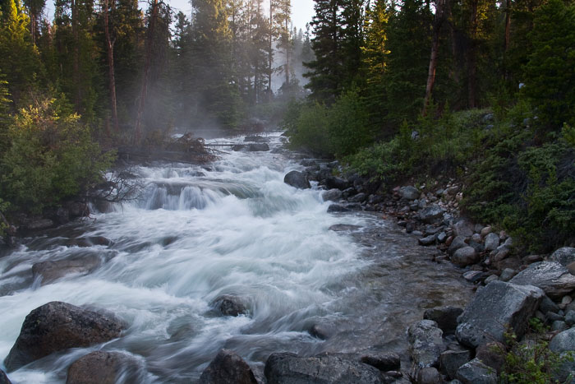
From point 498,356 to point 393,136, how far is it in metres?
16.5

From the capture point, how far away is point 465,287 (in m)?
7.34

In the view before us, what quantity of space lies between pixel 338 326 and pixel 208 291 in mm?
2997

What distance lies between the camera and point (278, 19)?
198 feet

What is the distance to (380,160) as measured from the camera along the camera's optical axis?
1516cm

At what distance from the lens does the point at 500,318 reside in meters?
4.77

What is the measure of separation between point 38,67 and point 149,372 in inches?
976

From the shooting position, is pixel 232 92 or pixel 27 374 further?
pixel 232 92

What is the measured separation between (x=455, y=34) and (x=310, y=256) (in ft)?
52.3

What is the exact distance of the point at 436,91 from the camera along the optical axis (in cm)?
1795

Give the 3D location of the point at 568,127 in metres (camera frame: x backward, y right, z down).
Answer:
(-7.32, 5.35, -1.23)

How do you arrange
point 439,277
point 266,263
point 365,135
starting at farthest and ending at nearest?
point 365,135 > point 266,263 > point 439,277

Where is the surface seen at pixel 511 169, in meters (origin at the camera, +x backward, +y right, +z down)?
(-9.27, 5.40, -0.53)

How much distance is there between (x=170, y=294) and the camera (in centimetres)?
796

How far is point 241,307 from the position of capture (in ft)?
22.8

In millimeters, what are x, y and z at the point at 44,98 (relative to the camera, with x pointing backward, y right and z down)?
(-13898, -8773, -3385)

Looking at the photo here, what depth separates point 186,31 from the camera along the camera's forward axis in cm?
4294

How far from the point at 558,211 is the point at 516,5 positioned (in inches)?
665

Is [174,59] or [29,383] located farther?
[174,59]

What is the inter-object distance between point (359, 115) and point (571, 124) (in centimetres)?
1145

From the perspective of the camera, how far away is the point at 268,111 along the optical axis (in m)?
51.2

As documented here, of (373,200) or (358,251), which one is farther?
(373,200)

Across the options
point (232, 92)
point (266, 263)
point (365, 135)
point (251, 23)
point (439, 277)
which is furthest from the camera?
point (251, 23)
